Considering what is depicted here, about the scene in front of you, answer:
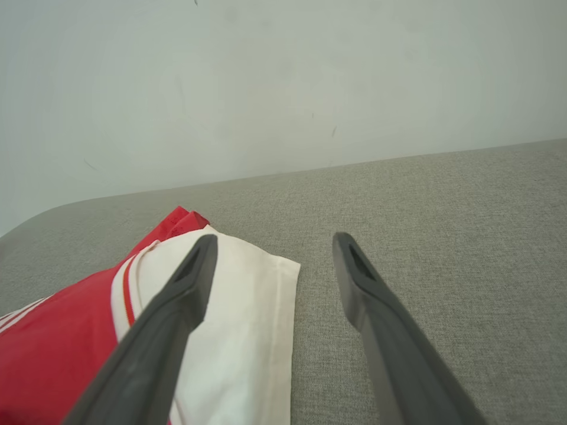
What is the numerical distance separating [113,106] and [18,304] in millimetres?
406

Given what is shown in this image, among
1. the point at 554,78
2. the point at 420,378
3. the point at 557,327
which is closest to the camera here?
the point at 420,378

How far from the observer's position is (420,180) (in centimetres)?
28.2

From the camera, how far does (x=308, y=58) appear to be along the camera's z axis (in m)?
0.432

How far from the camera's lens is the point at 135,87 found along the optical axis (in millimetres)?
514

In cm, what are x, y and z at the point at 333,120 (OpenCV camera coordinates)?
(8.3, -15.1, 47.4)

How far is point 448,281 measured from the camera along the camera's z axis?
17.8 cm

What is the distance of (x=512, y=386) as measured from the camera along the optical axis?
0.418 feet

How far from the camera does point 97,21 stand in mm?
468

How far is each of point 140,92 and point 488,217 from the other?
0.557 metres

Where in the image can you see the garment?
(25, 355)

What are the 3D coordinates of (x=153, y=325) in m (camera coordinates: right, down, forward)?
(-0.031, 0.027, 0.070)

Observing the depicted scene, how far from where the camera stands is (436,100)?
0.425m

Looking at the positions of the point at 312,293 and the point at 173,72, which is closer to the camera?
the point at 312,293

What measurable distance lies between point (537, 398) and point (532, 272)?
0.077 m

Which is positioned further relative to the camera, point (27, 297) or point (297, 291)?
point (27, 297)

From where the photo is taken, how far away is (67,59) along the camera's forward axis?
1.682 feet

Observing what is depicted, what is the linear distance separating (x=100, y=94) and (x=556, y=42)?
0.724m
